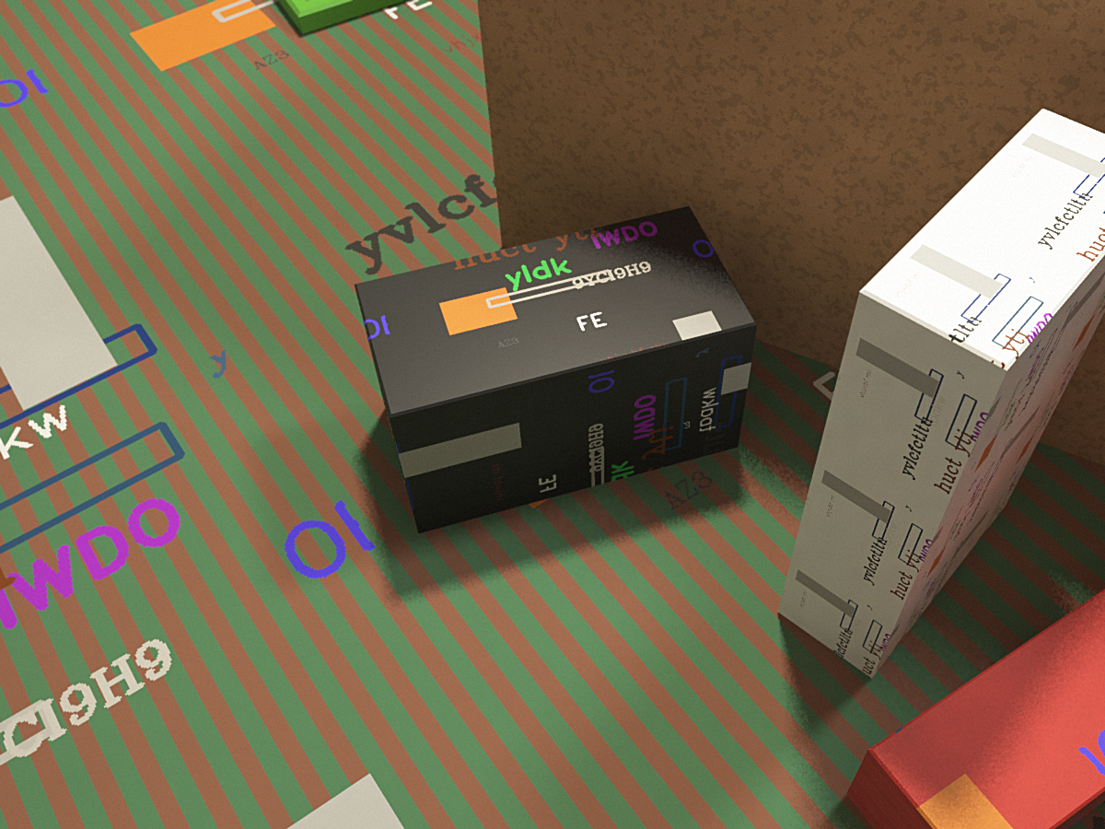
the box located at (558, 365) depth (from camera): 36.3 cm
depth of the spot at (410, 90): 57.8 cm
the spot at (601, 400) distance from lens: 37.8 cm
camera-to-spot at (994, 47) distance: 32.2 cm
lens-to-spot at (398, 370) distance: 36.4 cm
